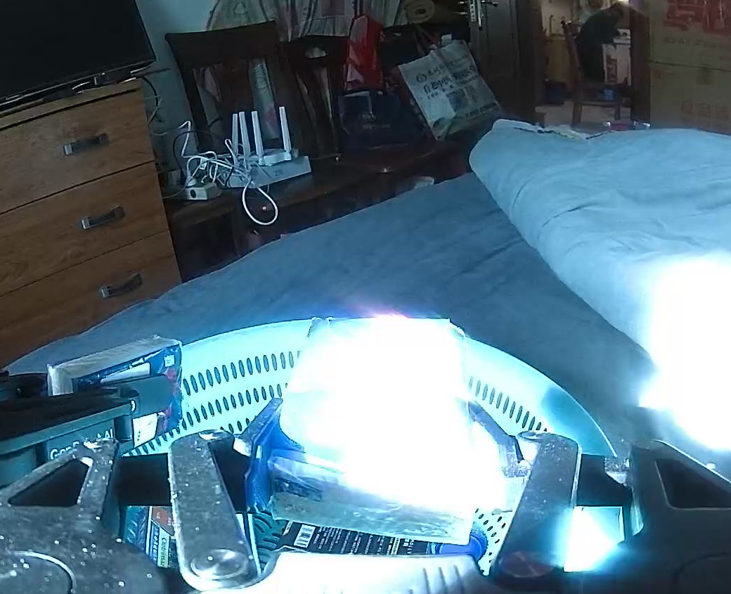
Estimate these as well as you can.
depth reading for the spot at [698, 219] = 59.5 cm.
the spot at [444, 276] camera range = 71.6 cm.
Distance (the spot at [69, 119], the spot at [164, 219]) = 36.8 cm.
